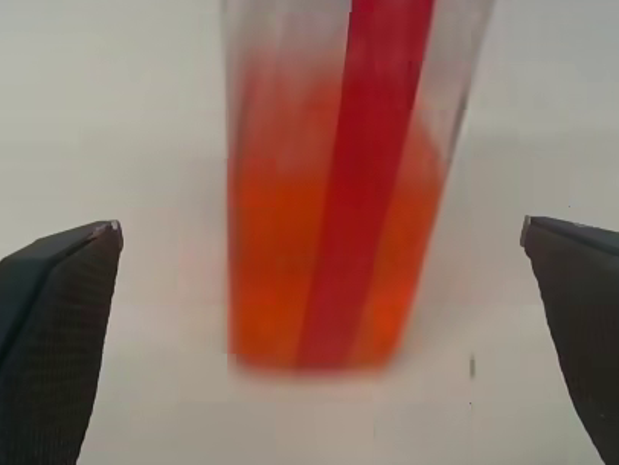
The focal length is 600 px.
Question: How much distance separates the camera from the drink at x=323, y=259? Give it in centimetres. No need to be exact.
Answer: The drink at x=323, y=259 sits about 12 centimetres away.

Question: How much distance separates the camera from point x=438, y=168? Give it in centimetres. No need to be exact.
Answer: 11 centimetres from the camera.

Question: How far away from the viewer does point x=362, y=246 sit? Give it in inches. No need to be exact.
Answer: Looks like 5 inches.

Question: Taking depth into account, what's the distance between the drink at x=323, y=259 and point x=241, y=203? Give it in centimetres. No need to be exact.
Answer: roughly 2 centimetres

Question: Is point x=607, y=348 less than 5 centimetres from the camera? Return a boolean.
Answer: False

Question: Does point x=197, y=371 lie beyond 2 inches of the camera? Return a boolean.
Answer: True

